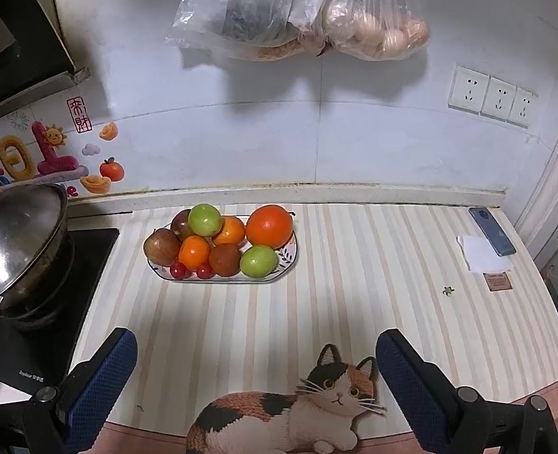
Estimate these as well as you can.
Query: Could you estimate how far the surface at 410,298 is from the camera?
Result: 18.5 inches.
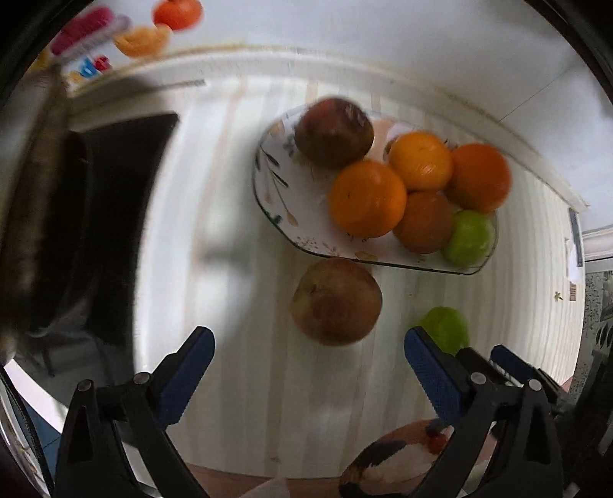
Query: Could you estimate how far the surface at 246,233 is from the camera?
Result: 8.0 inches.
